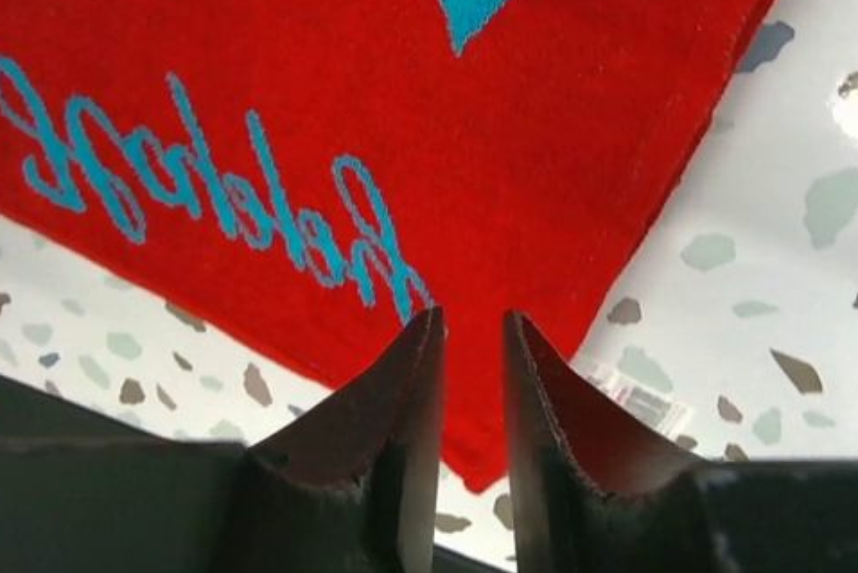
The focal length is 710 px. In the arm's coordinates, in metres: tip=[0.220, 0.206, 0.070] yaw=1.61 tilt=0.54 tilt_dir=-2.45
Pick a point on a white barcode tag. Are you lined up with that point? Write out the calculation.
White barcode tag: at (675, 415)
Where the gripper would land: (541, 222)
Gap right in the image ≈ 0.043 m
Gap up in the image ≈ -0.064 m
Image right, in the arm's axes = (cos(yaw), sin(yaw)) = (cos(1.61), sin(1.61)) = (-0.039, 0.999)
Image up, in the arm's axes = (-sin(yaw), cos(yaw)) = (-0.999, -0.039)
Move = gap right * image right + gap up * image up = 0.043 * (-0.039, 0.999) + (-0.064) * (-0.999, -0.039) = (0.062, 0.045) m
New position = tip + move = (0.220, 0.206) + (0.062, 0.045) = (0.282, 0.251) m
Distance to move = sqrt(0.062^2 + 0.045^2) = 0.077 m
Lined up (within 0.02 m)? 0.077 >= 0.02, so no
